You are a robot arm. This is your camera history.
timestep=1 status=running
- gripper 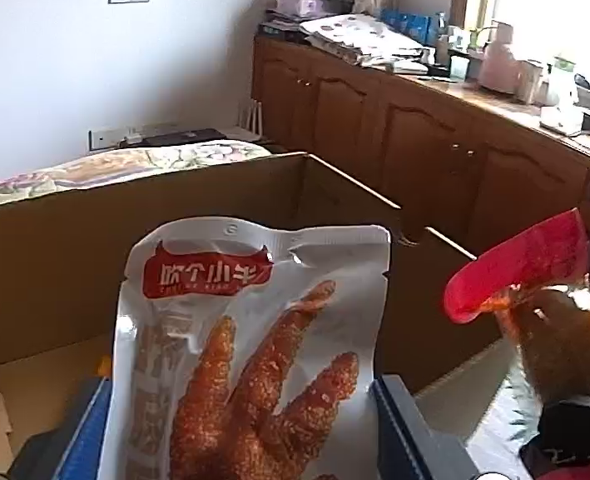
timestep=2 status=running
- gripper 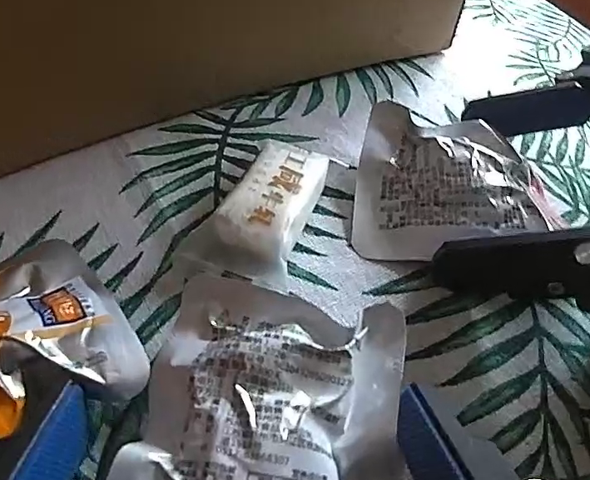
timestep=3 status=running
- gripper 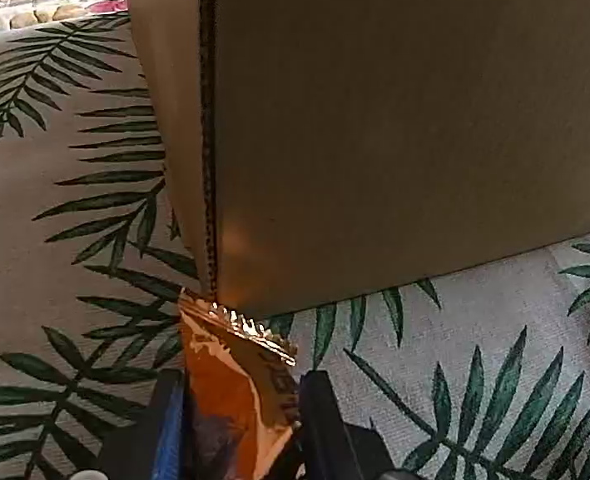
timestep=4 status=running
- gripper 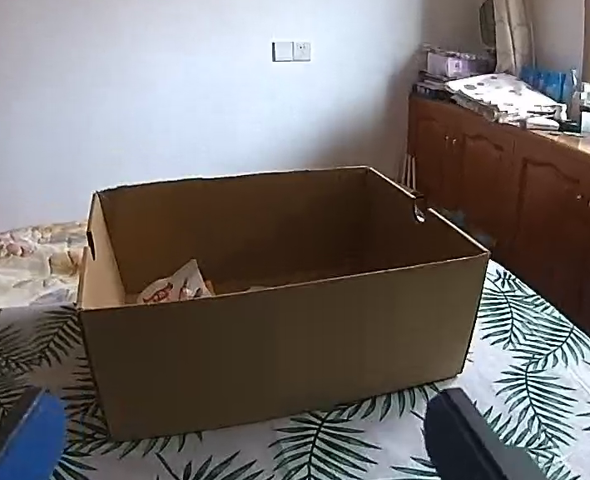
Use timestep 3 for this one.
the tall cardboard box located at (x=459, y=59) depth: 9.1 cm.
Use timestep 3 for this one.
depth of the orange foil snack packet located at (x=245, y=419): 9.9 cm.
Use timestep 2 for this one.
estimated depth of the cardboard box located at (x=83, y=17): 13.5 cm.
